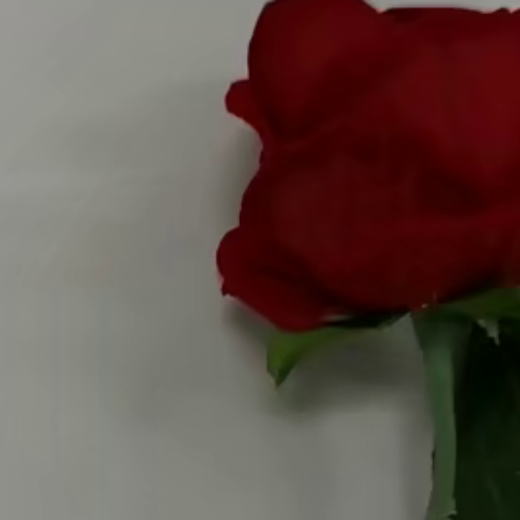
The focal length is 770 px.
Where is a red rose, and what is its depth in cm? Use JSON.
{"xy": [402, 156], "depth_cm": 13.8}
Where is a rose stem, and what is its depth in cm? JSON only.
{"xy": [437, 341], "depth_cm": 18.8}
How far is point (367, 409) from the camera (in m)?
0.193
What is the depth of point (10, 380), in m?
0.171
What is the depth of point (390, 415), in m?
0.194
